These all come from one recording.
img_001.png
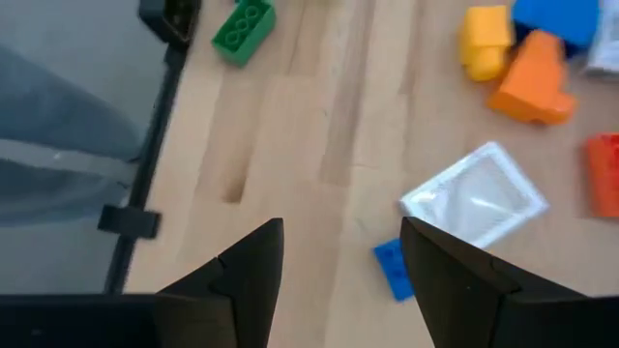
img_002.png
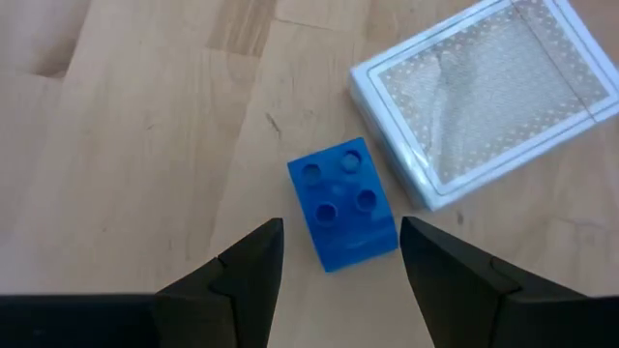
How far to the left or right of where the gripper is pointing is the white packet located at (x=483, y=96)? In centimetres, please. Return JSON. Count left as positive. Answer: {"left_cm": -5.8}
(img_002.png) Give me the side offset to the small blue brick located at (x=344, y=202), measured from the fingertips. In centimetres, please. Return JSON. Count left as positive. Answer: {"left_cm": -0.2}
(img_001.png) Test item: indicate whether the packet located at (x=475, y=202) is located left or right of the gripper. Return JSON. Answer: {"estimate": "right"}
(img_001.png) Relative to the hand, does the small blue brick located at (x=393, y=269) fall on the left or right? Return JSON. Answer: {"estimate": "right"}
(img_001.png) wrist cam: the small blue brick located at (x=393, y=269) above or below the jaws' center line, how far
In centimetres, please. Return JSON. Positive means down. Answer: {"down_cm": 9.7}
